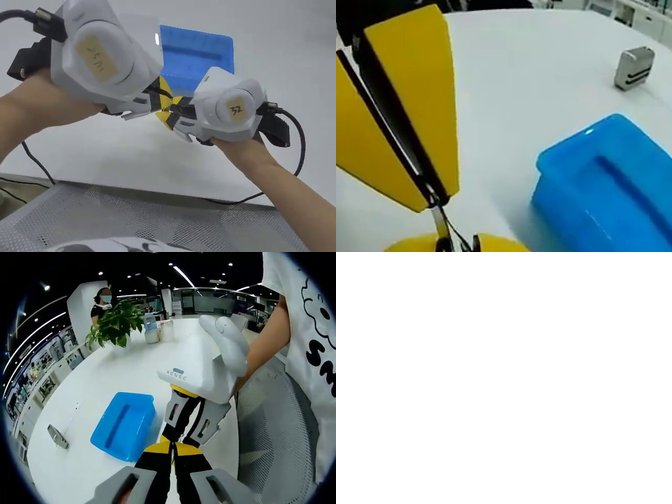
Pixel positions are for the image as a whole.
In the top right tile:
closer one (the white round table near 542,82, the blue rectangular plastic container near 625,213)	the blue rectangular plastic container
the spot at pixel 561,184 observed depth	15.3 centimetres
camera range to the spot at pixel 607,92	37.2 centimetres
